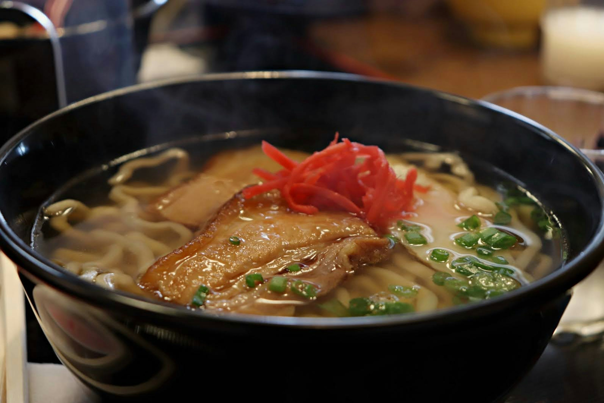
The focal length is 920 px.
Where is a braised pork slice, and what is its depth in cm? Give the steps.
Pixel: (264, 256)
Edges: (141, 278), (388, 240)
Span in the image = sqrt((388 - 141)^2 + (278 - 240)^2) = 250 px
Real span: about 7.2 cm
Distance from the camera = focal length * real span / span in the image = 920 * 7.2 / 250 = 26.5 cm
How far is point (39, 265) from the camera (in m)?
0.213
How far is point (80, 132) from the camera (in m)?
0.309
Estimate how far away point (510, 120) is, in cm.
31.3
